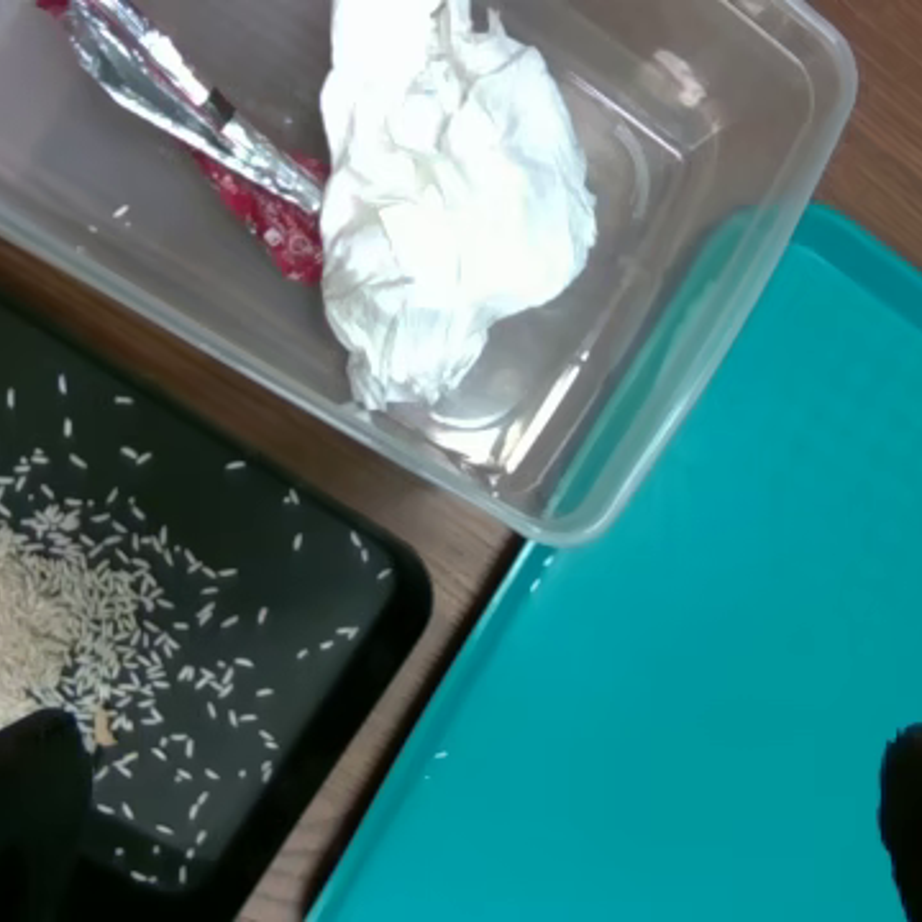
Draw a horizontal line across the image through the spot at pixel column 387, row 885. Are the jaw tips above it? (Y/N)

Y

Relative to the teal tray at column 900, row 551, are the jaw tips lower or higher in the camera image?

Lower

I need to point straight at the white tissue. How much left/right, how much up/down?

Left: 1.0 cm / up: 2.6 cm

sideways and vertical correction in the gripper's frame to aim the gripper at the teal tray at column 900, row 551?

Right: 19.3 cm / down: 13.6 cm

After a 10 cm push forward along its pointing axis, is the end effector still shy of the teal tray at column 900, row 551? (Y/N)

Y

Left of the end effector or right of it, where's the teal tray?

Right

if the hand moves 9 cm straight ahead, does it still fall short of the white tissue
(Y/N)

Y

